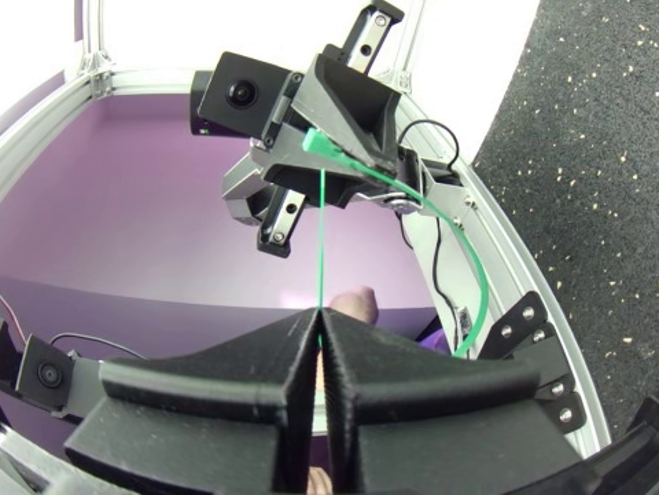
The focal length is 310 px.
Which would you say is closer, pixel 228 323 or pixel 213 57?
pixel 213 57

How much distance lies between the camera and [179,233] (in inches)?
62.90

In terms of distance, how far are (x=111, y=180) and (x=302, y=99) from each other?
2.22 m

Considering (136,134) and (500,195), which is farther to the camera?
(136,134)

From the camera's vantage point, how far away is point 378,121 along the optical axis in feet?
0.47

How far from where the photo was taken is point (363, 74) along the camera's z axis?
136mm

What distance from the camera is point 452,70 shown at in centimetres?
47.1

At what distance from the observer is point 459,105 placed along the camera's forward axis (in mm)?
463

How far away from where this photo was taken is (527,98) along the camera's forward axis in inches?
11.74

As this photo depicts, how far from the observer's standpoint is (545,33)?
0.790 ft

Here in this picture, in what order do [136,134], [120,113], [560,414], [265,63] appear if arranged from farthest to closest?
[120,113] > [136,134] > [560,414] > [265,63]

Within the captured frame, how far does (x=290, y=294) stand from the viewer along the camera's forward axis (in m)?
1.50

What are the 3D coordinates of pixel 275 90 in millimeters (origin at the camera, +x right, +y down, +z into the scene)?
(-32, -92, 164)

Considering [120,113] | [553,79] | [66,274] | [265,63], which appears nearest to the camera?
[265,63]

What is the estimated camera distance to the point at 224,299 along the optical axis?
1.40m

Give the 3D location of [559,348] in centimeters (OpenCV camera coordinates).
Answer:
(21.9, 9.9, 22.7)

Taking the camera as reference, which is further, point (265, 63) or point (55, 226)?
point (55, 226)

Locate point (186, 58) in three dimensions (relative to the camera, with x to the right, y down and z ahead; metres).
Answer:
(-0.332, -0.433, 0.569)

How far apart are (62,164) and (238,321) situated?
76.12 inches

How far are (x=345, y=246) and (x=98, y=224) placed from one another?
58.72 inches

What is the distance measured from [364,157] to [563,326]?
0.992 feet

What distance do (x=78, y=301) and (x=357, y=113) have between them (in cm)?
169.1

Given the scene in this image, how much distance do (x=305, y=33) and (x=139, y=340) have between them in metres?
1.64
